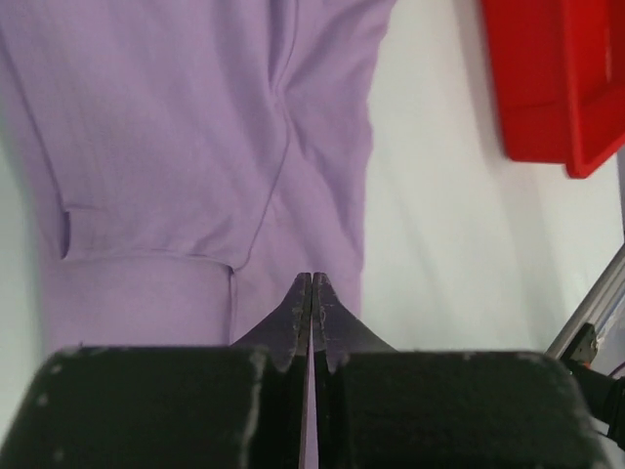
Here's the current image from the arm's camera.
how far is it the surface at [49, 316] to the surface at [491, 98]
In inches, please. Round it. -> Looks like 17 inches.
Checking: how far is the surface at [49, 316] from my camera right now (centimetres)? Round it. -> Estimated at 19 centimetres.
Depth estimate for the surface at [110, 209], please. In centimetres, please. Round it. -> It's 20 centimetres away.
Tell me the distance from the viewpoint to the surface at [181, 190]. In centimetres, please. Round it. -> It's about 22 centimetres away.
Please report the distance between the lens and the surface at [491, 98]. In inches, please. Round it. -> 15 inches from the camera.
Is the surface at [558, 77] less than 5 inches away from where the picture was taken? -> no
